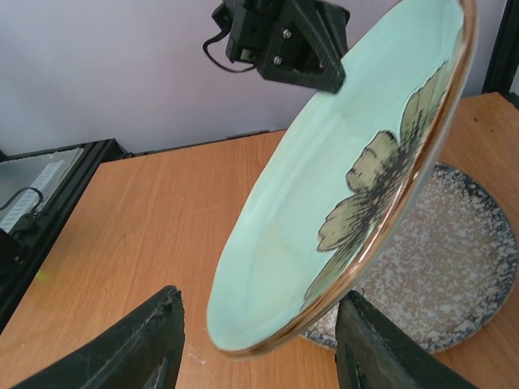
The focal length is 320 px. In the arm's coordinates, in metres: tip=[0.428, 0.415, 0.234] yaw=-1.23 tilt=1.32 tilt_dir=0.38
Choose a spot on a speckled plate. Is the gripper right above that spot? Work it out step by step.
Speckled plate: at (440, 279)
Going straight down, the gripper lands at: (272, 323)
Offset right in the image ≈ 0.133 m
Offset up in the image ≈ 0.117 m
Image right, in the arm's axes = (cos(yaw), sin(yaw)) = (cos(-1.23), sin(-1.23)) = (0.334, -0.942)
Image up, in the arm's axes = (-sin(yaw), cos(yaw)) = (0.942, 0.334)
Move = offset right · image right + offset up · image up = 0.133 · (0.334, -0.942) + 0.117 · (0.942, 0.334) = (0.155, -0.086) m
Target = tip + move = (0.428, 0.415) + (0.155, -0.086) = (0.583, 0.329) m
Length of the move = √(0.155² + (-0.086)²) = 0.177 m
Lined up (within 0.02 m)? 0.177 ≥ 0.02, so no
